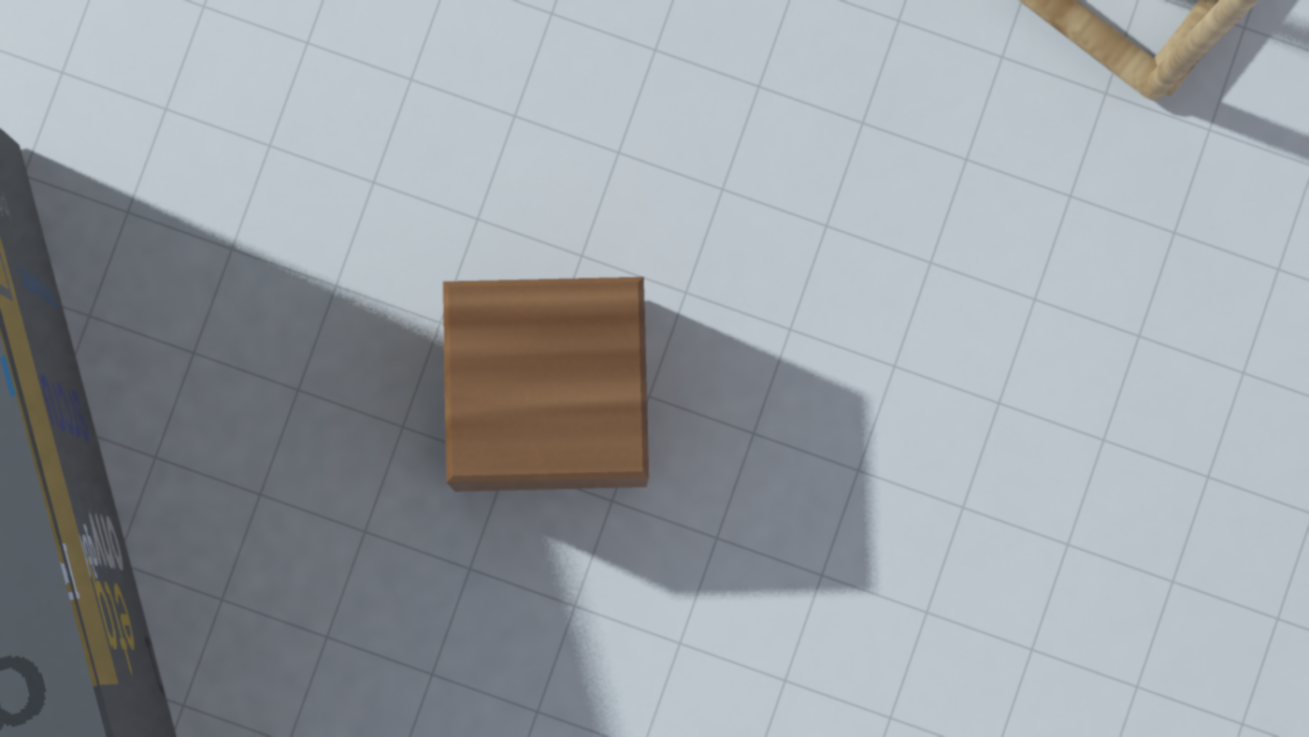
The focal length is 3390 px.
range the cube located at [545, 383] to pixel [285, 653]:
6cm.
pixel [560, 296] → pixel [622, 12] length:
5cm.
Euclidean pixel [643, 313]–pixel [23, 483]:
9cm.
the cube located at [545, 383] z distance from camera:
48cm.
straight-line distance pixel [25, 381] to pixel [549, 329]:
8cm.
